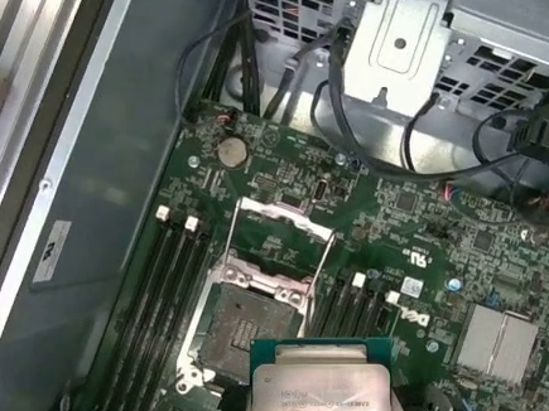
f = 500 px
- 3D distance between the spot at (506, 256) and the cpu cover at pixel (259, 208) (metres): 0.170
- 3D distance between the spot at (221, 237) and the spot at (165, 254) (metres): 0.039
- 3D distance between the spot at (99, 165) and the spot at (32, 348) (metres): 0.097
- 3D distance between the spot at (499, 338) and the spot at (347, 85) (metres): 0.193
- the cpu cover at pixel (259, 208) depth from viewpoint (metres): 0.341
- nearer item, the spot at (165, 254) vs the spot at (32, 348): spot at (32, 348)
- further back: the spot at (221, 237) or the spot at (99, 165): spot at (221, 237)
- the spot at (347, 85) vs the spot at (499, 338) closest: spot at (347, 85)
